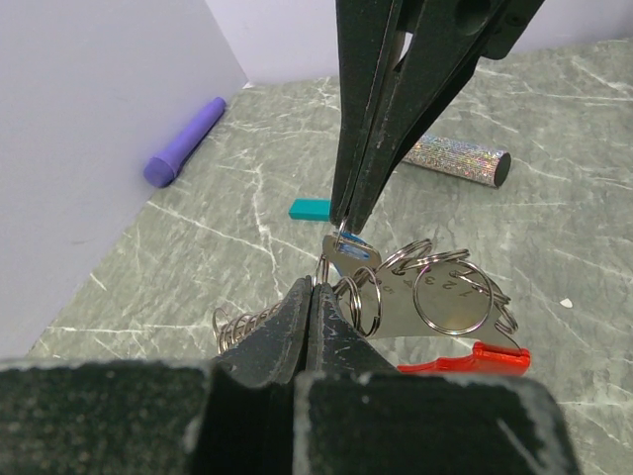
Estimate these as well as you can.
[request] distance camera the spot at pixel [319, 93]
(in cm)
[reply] 75.8 cm
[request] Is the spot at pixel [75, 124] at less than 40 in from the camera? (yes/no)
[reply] yes
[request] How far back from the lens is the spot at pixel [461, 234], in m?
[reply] 0.445 m
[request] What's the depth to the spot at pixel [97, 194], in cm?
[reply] 66.7 cm
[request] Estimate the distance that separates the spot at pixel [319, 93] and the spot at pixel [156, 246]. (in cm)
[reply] 38.1 cm
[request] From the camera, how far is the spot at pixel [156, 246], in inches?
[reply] 25.1 in
